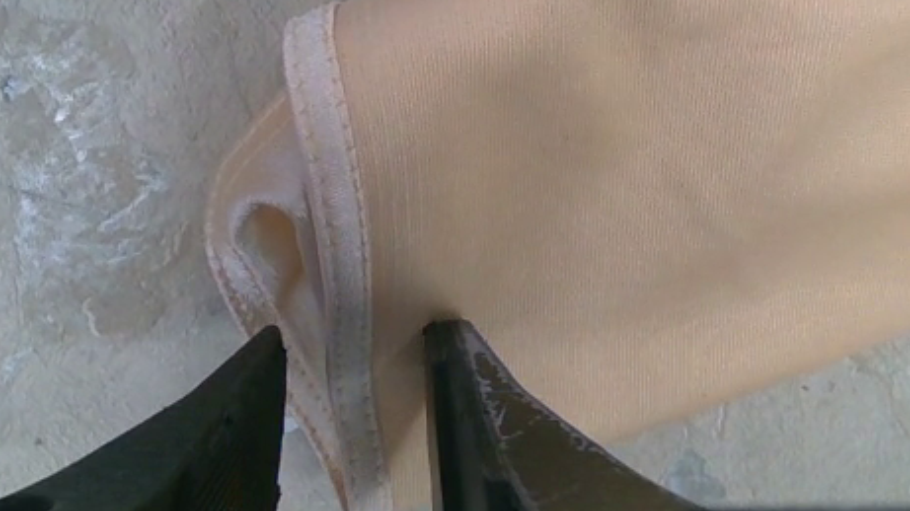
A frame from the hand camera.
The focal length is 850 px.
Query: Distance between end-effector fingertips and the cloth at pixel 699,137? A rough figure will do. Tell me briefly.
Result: Approximately 0.06 m.
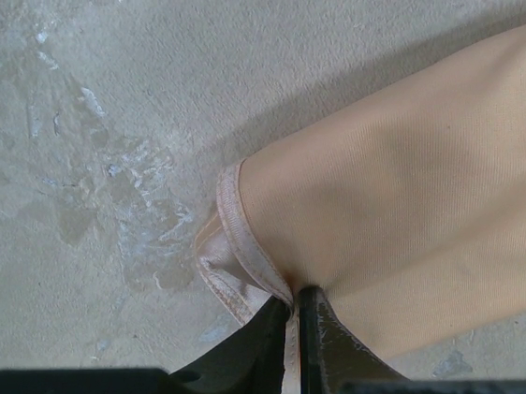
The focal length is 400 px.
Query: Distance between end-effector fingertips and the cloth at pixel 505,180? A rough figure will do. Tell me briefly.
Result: Approximately 0.08 m.
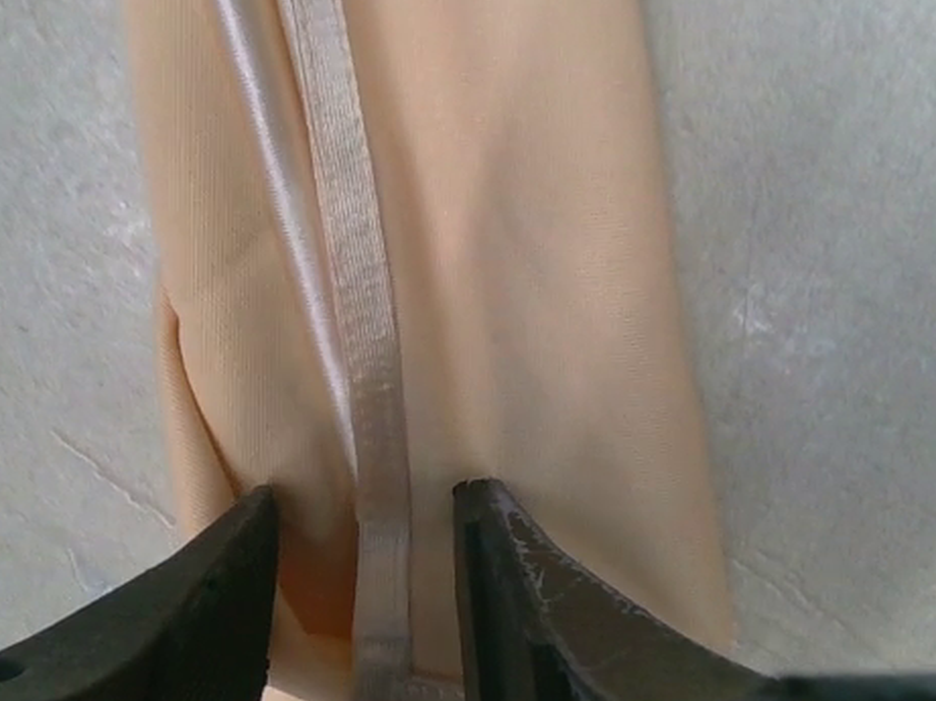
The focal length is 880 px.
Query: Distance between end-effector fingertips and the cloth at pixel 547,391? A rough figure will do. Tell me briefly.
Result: Approximately 0.03 m.
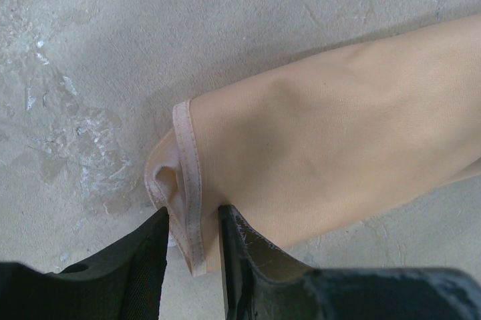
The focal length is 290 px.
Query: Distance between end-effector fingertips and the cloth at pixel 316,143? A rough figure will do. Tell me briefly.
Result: Approximately 0.07 m.
